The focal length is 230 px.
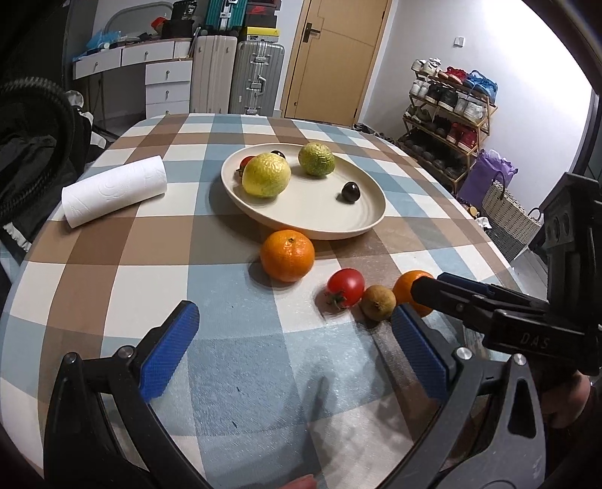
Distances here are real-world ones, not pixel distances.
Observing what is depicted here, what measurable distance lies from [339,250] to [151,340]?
0.185m

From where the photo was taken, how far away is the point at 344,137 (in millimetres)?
521

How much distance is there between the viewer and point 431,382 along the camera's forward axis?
2.45 inches

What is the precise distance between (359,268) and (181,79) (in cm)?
172.0

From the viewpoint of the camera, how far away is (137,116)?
60.42 inches

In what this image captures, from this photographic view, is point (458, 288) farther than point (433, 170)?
No

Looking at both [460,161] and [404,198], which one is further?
[460,161]

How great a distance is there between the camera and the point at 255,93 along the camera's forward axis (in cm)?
145.1

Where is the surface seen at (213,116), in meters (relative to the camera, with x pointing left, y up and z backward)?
(0.200, 0.292, -0.486)

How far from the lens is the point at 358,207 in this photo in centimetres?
28.5

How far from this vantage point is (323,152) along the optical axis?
292 mm

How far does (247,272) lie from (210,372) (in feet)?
0.285

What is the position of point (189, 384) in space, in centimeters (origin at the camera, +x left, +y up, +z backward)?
(6.5, -9.1, -10.9)

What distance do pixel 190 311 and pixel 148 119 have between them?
55.2cm

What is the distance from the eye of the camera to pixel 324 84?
2008mm

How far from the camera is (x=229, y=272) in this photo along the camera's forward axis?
180 millimetres

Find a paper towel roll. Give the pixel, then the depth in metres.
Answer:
(113,190), 0.178 metres
